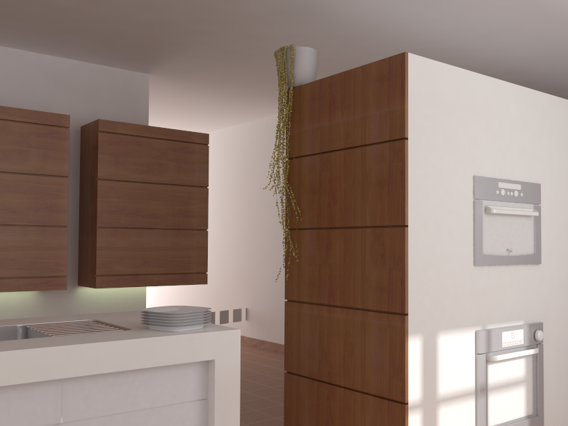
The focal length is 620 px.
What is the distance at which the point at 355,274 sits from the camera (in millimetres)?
3030

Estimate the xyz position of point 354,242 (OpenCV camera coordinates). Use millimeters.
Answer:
(348, 148, 3047)

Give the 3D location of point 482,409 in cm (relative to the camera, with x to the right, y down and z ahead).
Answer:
(100, 98, 305)

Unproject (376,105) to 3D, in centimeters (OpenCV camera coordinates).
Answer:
(44, -51, 296)

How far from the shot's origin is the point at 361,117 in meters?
3.04

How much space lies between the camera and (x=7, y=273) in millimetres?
3998

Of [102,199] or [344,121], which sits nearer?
[344,121]

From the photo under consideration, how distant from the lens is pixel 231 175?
7195 mm

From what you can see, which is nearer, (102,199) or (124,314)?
(124,314)

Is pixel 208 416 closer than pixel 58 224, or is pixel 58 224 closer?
pixel 208 416

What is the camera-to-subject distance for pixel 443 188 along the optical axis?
117 inches

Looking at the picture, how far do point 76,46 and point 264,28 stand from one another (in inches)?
54.4

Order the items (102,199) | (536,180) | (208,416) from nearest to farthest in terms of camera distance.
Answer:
(208,416)
(536,180)
(102,199)

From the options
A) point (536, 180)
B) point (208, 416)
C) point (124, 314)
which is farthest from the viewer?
point (536, 180)

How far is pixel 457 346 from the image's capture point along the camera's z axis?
9.80 ft

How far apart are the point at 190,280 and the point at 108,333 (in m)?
2.67

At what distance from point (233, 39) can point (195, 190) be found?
1246mm

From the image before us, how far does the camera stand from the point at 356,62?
15.3ft

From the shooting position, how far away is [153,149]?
465 cm

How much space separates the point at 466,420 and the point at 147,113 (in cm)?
339

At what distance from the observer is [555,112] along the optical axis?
142 inches

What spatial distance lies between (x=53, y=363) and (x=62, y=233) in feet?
8.24

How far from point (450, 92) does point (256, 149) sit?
3.95 metres
